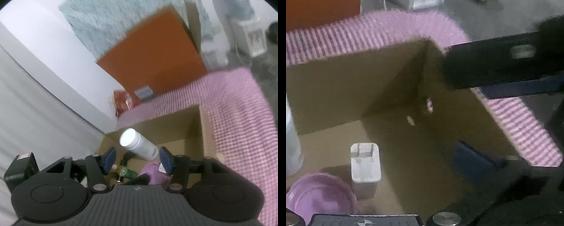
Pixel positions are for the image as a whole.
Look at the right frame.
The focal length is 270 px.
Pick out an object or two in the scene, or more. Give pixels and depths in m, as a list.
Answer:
- cardboard box [328,94]: 0.273 m

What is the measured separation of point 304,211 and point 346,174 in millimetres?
61

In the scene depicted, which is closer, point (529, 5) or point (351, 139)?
point (351, 139)

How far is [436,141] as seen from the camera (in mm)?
325

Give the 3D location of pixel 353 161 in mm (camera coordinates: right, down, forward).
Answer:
(-65, 46, 246)

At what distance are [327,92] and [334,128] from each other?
5.7 centimetres

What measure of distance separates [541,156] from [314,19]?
48.5cm

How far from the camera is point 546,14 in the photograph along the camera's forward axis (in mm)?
1684

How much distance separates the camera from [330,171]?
0.910ft

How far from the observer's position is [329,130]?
0.306 meters

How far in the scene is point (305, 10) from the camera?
479mm

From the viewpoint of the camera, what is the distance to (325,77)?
25.4 cm

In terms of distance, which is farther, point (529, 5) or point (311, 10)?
point (529, 5)

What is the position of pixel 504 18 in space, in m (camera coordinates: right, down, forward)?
(0.489, -0.532, 1.500)

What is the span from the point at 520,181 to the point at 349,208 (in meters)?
0.211

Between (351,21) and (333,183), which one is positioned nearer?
(333,183)

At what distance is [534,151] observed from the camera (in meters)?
0.348

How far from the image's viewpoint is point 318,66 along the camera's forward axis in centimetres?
23.9
